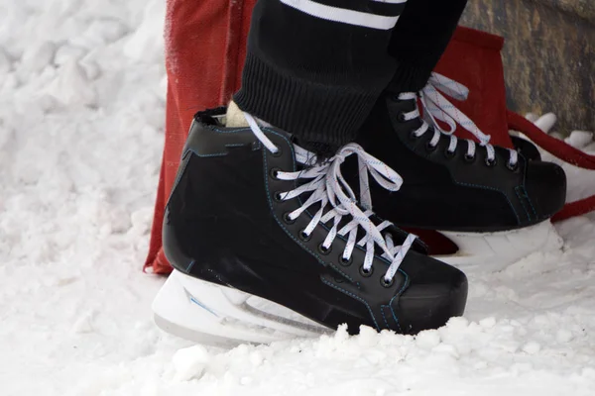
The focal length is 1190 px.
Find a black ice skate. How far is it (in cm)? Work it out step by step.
Location: (290, 246)
Edge pixels: (168, 207), (465, 302)
Size in pixels = sqrt((465 - 168)^2 + (302 - 207)^2) = 312 px
Real size: about 30.0 cm
Distance = focal length * real size / size in pixels = 1190 * 30.0 / 312 = 114.4 cm
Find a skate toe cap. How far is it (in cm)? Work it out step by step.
Location: (430, 296)
Edge pixels: (401, 329), (457, 269)
Size in pixels = sqrt((457 - 401)^2 + (329 - 269)^2) = 82 px
Real size: about 7.8 cm
Distance = focal length * real size / size in pixels = 1190 * 7.8 / 82 = 113.2 cm
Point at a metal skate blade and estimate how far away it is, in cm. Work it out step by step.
Location: (224, 314)
Edge pixels: (155, 302), (327, 330)
Size in pixels = sqrt((327 - 155)^2 + (330 - 302)^2) = 174 px
Real size: about 17.3 cm
Distance = focal length * real size / size in pixels = 1190 * 17.3 / 174 = 118.3 cm
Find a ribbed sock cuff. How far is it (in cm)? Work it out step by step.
Location: (304, 102)
Edge pixels: (243, 86), (364, 120)
Size in pixels = sqrt((364 - 243)^2 + (120 - 86)^2) = 126 px
Real size: about 11.3 cm
Distance = focal length * real size / size in pixels = 1190 * 11.3 / 126 = 106.7 cm
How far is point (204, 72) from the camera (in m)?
1.31
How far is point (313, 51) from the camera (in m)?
1.03
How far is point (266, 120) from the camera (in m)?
1.09
